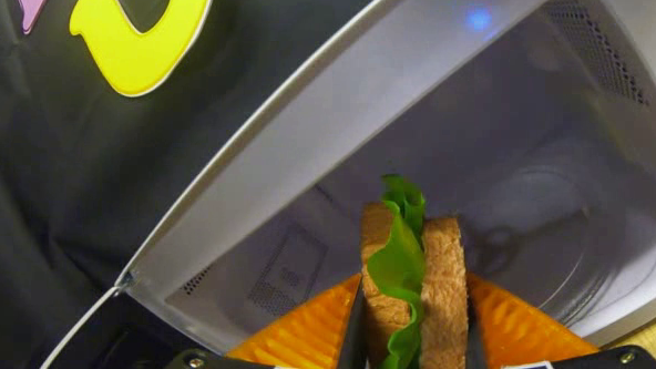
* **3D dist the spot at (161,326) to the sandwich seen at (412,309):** 0.75 metres
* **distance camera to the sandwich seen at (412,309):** 0.11 metres
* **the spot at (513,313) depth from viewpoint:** 0.10 metres
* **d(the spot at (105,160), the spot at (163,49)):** 0.26 metres
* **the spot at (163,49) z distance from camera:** 0.44 metres
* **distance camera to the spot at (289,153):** 0.11 metres
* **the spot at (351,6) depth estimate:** 0.37 metres
